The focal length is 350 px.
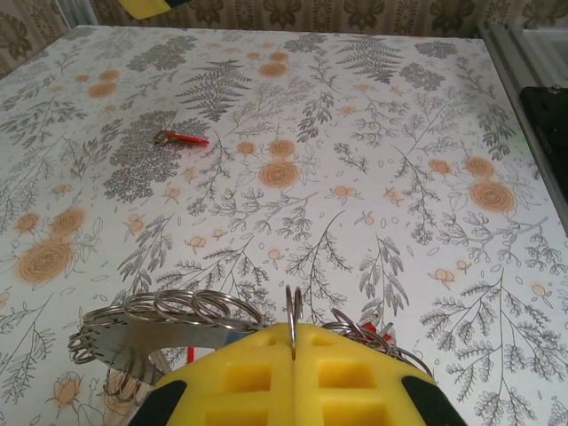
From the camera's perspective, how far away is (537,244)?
282 millimetres

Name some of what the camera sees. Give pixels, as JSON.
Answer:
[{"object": "small metal ring", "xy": [294, 302]}]

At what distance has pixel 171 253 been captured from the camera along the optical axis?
291 mm

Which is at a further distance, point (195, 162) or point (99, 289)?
point (195, 162)

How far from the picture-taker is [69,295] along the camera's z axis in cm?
26.8

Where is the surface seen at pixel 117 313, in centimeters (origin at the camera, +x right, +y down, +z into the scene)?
(-5.5, 3.2, 11.1)

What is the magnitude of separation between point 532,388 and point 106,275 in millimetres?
312

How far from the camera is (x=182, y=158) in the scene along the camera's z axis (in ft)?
1.22

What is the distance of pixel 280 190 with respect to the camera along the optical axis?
33.4 centimetres

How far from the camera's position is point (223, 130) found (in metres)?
0.40

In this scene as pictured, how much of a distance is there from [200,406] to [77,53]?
663 mm

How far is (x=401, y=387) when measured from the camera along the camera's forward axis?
61 mm

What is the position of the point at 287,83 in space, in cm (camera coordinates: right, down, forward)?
(0.0, -17.5, 46.5)

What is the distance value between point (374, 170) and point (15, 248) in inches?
13.31

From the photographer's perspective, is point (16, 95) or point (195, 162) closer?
point (195, 162)

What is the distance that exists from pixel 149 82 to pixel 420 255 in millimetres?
422

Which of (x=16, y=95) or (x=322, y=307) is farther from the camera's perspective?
(x=16, y=95)

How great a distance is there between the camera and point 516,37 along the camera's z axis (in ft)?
1.72
